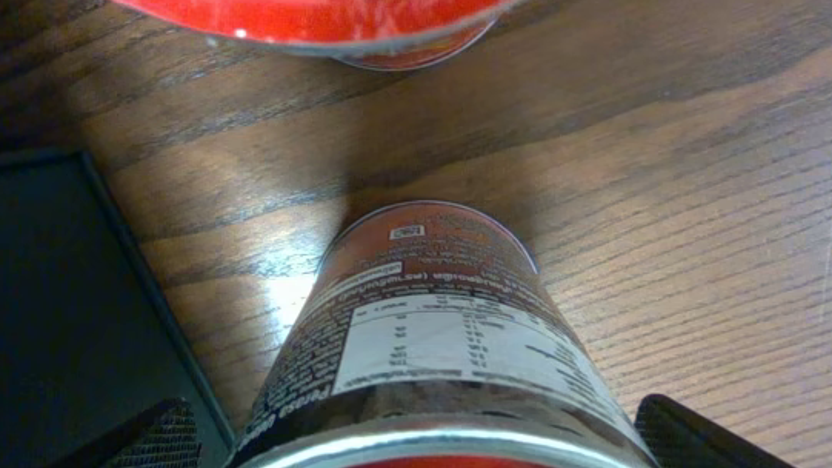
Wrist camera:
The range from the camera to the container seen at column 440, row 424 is 5.2 cm.
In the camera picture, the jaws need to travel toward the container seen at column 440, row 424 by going up.
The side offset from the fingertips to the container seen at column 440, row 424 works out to 0.4 cm right.
